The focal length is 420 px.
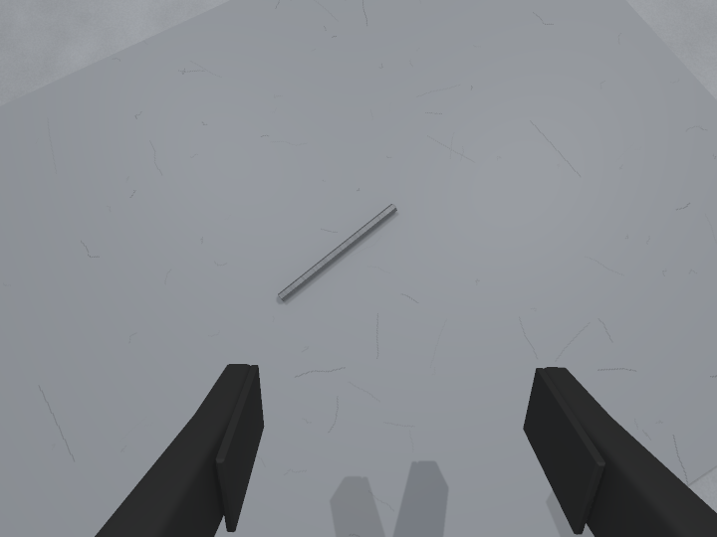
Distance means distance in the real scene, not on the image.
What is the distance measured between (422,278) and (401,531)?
86 mm

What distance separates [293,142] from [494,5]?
11.1cm

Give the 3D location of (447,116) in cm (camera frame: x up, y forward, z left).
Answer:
(6.3, 17.7, -3.7)

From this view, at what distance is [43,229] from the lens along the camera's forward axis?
168mm

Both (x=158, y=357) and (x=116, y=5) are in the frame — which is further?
(x=116, y=5)

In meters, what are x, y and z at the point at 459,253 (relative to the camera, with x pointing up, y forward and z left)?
(0.006, 0.162, -0.039)

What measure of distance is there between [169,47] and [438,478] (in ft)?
0.68

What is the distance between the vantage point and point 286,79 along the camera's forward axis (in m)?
0.18

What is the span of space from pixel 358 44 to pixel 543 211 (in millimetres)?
107

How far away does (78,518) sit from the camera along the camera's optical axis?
0.466ft

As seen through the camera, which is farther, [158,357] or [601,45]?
[601,45]

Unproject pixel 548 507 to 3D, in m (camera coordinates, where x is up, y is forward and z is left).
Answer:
(-0.079, 0.140, -0.063)

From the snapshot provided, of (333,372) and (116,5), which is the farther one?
(116,5)

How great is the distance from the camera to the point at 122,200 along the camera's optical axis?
0.17m

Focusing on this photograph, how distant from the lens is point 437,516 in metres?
0.14

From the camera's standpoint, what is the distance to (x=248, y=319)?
0.16 m

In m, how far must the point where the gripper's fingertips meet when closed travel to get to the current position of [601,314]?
0.10

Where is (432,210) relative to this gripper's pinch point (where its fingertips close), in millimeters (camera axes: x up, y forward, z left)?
(53, 66, -20)

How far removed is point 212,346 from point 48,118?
0.406 ft

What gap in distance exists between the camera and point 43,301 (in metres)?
0.16

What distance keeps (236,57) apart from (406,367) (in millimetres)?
150

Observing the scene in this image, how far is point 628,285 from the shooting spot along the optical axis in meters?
0.16

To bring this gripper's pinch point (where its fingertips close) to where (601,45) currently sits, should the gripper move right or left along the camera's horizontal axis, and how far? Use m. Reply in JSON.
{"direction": "right", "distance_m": 0.097}

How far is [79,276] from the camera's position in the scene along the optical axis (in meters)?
0.16
